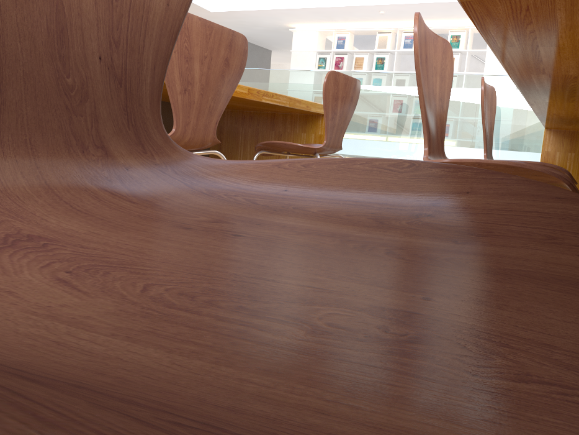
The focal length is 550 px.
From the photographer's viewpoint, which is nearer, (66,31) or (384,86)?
(66,31)

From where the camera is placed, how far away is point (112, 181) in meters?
0.30

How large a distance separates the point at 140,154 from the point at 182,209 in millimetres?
58

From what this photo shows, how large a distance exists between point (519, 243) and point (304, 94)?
9.41 ft

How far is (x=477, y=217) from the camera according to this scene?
1.02 feet

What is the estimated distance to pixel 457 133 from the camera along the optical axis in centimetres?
277

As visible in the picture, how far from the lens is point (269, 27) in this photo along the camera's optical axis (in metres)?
9.56

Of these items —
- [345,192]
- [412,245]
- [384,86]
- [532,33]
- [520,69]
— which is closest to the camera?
[412,245]

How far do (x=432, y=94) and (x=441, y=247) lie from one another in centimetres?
110

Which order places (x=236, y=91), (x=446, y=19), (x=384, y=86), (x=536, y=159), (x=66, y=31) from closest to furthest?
(x=66, y=31)
(x=236, y=91)
(x=536, y=159)
(x=384, y=86)
(x=446, y=19)

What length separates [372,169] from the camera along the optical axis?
0.39 m

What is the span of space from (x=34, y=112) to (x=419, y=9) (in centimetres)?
809

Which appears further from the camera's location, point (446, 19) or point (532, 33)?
point (446, 19)

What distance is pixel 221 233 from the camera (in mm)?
248

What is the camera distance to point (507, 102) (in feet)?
8.75

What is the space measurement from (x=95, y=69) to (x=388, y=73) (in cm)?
272

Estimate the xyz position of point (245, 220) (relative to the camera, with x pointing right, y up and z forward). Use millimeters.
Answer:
(-23, -1, 290)

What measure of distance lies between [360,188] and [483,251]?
0.14 metres

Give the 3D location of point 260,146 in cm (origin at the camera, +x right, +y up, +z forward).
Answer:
(-12, 30, 231)

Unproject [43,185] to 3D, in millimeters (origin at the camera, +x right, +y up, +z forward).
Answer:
(-116, 15, 257)

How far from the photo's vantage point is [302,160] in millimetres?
408

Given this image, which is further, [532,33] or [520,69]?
[520,69]

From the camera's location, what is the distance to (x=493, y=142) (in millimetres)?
2707
